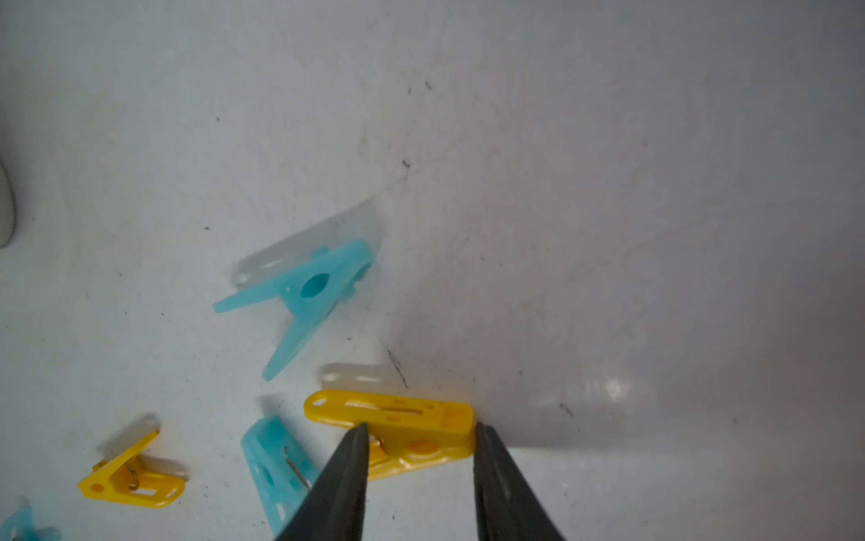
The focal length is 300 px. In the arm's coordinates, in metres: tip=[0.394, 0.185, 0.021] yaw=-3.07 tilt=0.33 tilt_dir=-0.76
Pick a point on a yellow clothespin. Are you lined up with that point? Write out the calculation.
Yellow clothespin: pixel (421, 433)
Spot straight below the gripper: (425, 443)
Gap right in the image: about -0.001 m
Gap up in the image: about 0.006 m
Image right, in the arm's axes = (cos(yaw), sin(yaw)) = (cos(-3.07), sin(-3.07)) = (-0.997, -0.072)
Image up, in the arm's axes = (-sin(yaw), cos(yaw)) = (0.072, -0.997)
Move = gap right * image right + gap up * image up = -0.001 * (-0.997, -0.072) + 0.006 * (0.072, -0.997) = (0.001, -0.006) m
Target = tip + move = (0.394, 0.185) + (0.001, -0.006) = (0.395, 0.179) m
Distance to move = sqrt(0.001^2 + (-0.006)^2) = 0.006 m
Lined up (within 0.02 m)? 0.006 < 0.02, so yes
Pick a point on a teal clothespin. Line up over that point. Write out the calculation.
Teal clothespin: pixel (284, 472)
Spot straight below the gripper: (425, 443)
Gap right in the image: about -0.052 m
Gap up in the image: about -0.021 m
Image right, in the arm's axes = (cos(yaw), sin(yaw)) = (cos(-3.07), sin(-3.07)) = (-0.997, -0.072)
Image up, in the arm's axes = (-sin(yaw), cos(yaw)) = (0.072, -0.997)
Move = gap right * image right + gap up * image up = -0.052 * (-0.997, -0.072) + (-0.021) * (0.072, -0.997) = (0.050, 0.025) m
Target = tip + move = (0.394, 0.185) + (0.050, 0.025) = (0.444, 0.210) m
Distance to move = sqrt(0.050^2 + 0.025^2) = 0.056 m
Lined up before the move (within 0.02 m)? 0.056 >= 0.02, so no
